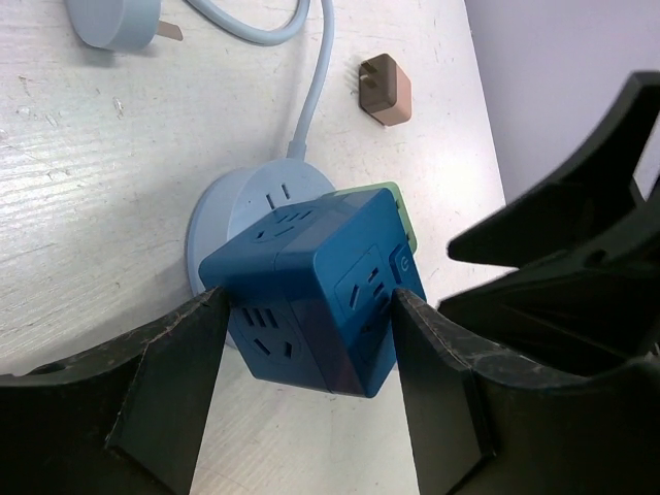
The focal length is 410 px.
### From where this photo was taken, how far away is the brown plug seen at column 385, row 88?
31.0 cm or so.

### How far is the blue cube socket seen at column 299, row 258 from me, looking through this camera?
Close to 12.5 cm.

### Work out how far the light blue plug seen at column 119, row 21 is from the camera's viewpoint.
Looks like 14.2 cm.

